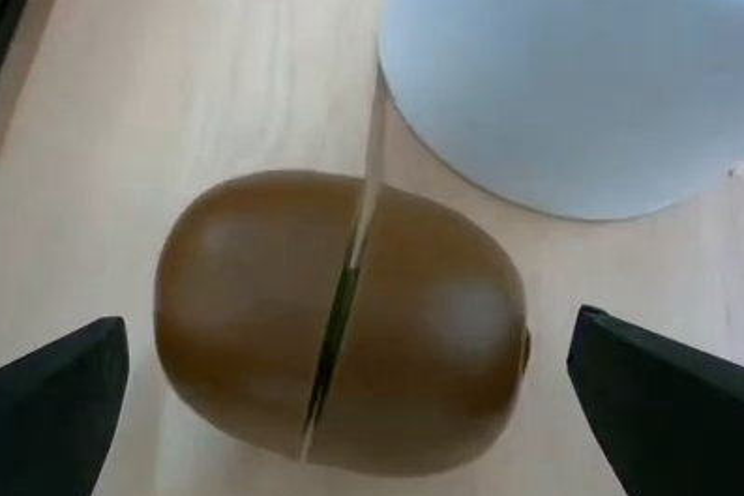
Lateral shift needed to align the end effector with the brown round fruit? (in centimeters)
Answer: 1.2 cm right
Tell me how far into the scene the brown round fruit sits, measured from the camera. (in centimeters)
Answer: Roughly 9.0 cm
